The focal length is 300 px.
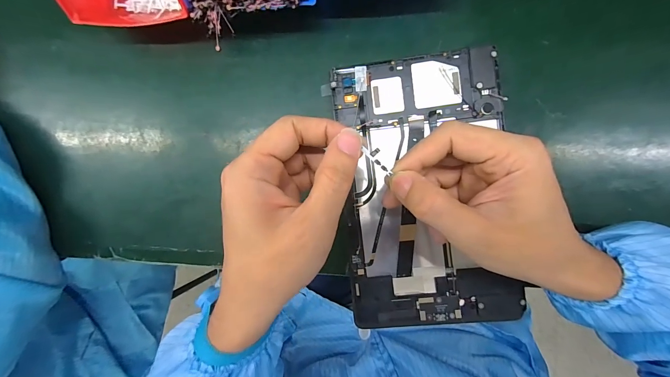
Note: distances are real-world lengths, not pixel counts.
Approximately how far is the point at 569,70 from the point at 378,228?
23.4cm

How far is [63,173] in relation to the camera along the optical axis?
0.346 m

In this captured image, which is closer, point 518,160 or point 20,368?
point 518,160

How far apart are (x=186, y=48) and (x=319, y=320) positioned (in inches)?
14.50

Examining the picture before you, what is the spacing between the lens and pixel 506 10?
0.956ft

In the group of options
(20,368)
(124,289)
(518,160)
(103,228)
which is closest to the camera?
(518,160)

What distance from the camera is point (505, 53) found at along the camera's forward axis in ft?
0.957

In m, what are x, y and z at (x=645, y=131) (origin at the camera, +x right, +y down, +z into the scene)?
(0.291, -0.053, 0.281)

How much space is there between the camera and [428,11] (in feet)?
0.984

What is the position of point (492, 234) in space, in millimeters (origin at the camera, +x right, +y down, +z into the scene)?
(87, 25, 165)

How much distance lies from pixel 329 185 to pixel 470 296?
195 millimetres

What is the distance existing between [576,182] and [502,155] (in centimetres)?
18.6

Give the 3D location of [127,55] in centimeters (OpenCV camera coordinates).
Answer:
(-22.4, -14.3, 32.4)

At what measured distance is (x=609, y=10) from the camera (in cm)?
28.0

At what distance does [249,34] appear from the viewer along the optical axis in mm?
317

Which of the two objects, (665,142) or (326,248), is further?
(665,142)

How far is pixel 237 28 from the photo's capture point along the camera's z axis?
31.2cm

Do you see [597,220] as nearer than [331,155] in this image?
No

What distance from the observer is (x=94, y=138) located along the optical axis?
33.3 centimetres

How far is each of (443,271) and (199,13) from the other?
12.52 inches

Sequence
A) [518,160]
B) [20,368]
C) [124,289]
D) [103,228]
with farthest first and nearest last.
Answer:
[124,289] → [20,368] → [103,228] → [518,160]

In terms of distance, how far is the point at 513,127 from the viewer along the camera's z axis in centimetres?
29.7

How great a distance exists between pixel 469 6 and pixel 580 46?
11.0cm
